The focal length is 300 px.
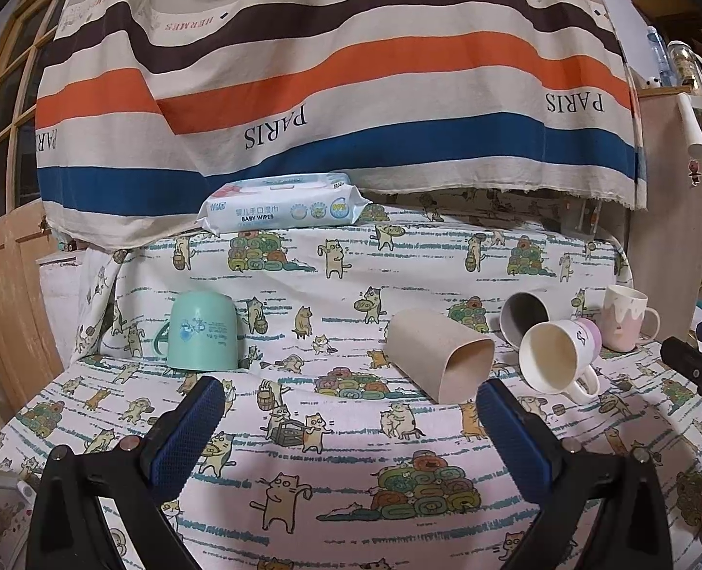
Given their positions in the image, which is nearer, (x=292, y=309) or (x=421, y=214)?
(x=292, y=309)

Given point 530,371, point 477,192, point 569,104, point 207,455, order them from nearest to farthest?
point 207,455
point 530,371
point 569,104
point 477,192

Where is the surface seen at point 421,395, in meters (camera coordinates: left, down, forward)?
(-0.071, 0.111, 0.279)

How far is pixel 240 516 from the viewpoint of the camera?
0.462ft

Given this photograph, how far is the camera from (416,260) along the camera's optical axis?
1.268 feet

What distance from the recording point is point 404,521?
5.67 inches

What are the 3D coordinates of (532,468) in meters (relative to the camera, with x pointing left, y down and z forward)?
(-0.050, 0.050, 0.059)

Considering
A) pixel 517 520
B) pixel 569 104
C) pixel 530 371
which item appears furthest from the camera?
pixel 569 104

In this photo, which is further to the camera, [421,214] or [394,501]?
[421,214]

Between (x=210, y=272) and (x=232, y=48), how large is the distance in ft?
1.048

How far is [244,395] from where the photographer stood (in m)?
0.265

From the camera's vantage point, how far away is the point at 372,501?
0.531 feet

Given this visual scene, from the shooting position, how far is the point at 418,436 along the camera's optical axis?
0.735ft

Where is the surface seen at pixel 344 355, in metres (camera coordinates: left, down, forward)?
(0.008, 0.086, 0.361)

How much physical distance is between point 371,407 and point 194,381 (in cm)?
19.6

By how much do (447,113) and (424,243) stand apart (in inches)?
7.87

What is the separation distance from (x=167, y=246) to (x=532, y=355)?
47.1 centimetres

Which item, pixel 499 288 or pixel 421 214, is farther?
pixel 421 214

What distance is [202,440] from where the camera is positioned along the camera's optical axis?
82 mm

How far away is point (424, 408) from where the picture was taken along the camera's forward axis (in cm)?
24.0

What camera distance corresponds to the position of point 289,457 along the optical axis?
20.0 centimetres

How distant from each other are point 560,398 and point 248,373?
33.3 cm

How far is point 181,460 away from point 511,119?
1.526 feet
